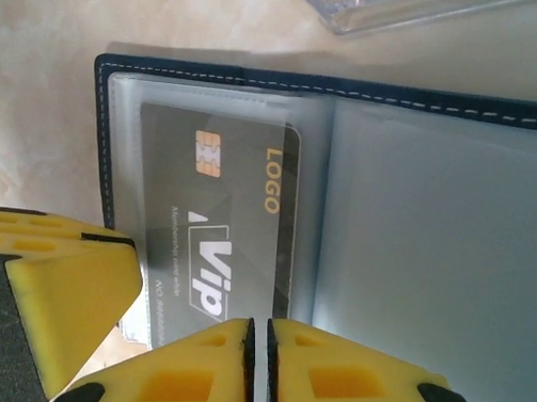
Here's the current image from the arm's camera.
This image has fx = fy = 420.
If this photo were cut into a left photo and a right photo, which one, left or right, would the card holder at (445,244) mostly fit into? Right
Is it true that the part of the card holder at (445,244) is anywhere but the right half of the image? No
